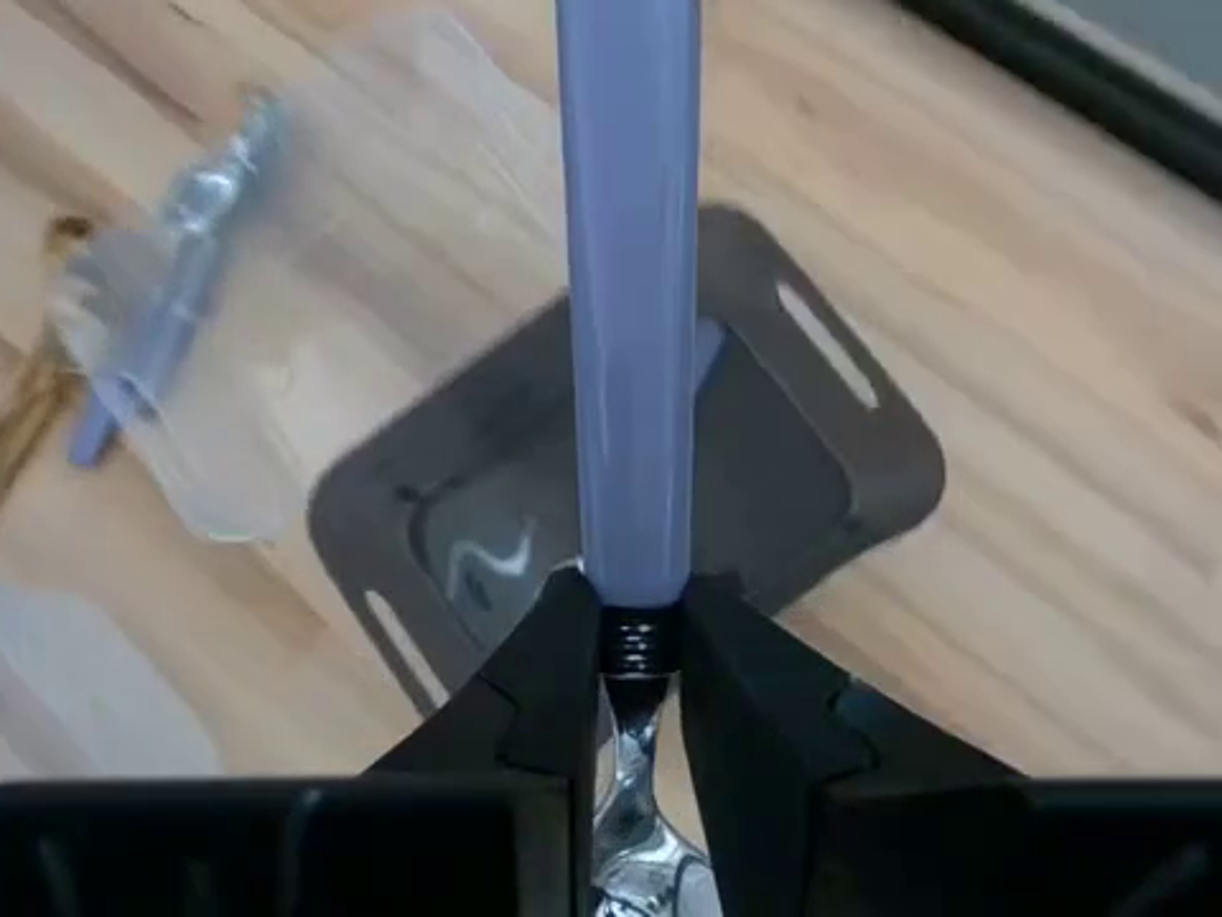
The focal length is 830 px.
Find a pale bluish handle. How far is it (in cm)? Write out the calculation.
Pixel: (635, 217)
Endpoints: (574, 304), (693, 304)
Size in pixels = 693 - 574 = 119 px
Actual size ≈ 1.3 cm
Distance from the camera = focal length * actual size / size in pixels = 830 * 1.3 / 119 = 9.1 cm
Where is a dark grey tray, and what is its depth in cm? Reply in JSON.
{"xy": [441, 508], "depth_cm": 37.1}
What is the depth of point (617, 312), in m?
0.09
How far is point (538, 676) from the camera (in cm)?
7.6
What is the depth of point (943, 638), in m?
0.34
